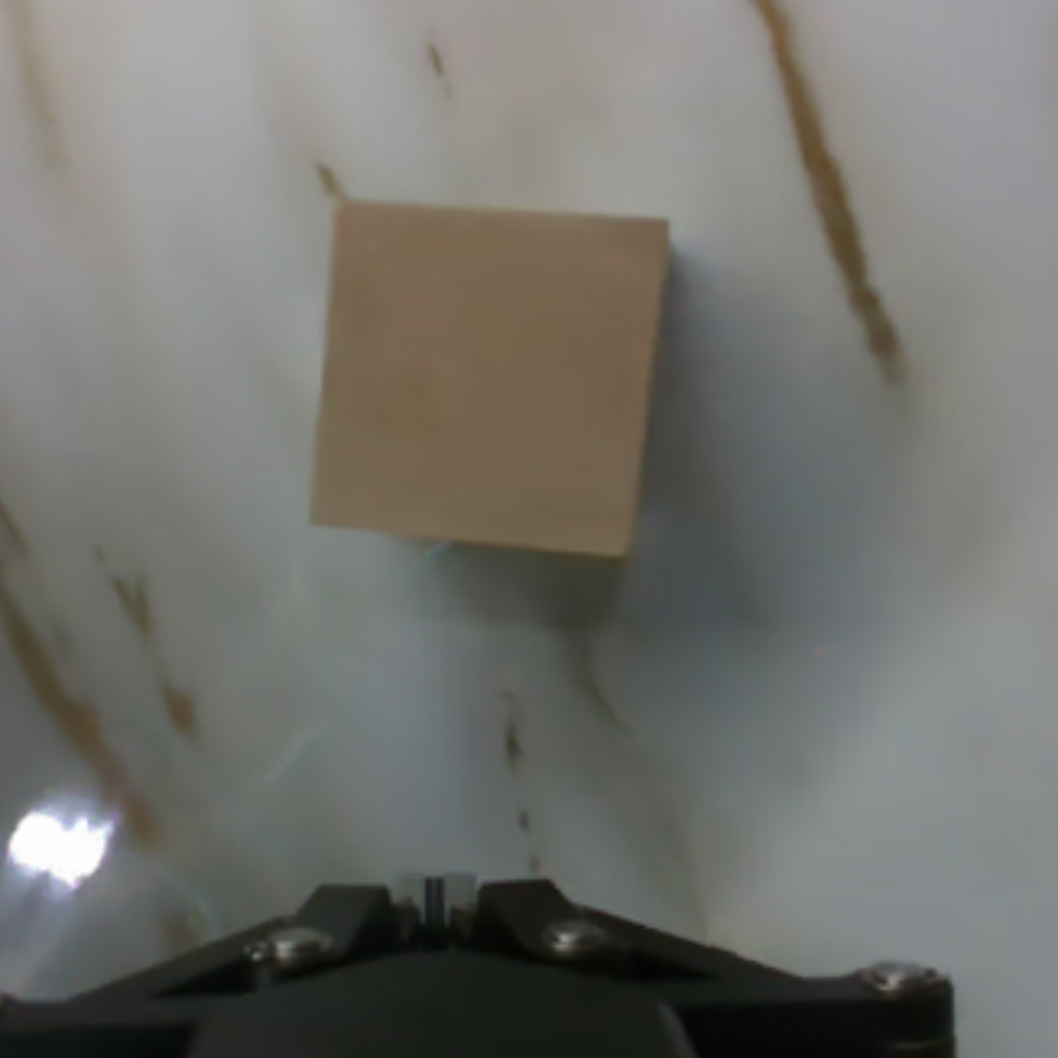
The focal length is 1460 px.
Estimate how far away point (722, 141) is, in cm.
30.5
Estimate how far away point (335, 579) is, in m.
0.325
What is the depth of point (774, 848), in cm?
31.7
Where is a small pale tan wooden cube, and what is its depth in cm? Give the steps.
Position in the image: (491, 303)
Edge pixels: (475, 541), (504, 212)
Size in pixels = √((504 - 475)² + (541 - 212)²) = 330 px
Physical size ≈ 5.5 cm
Depth = focal length · physical size / size in pixels = 1460 · 5.5 / 330 = 24.3 cm
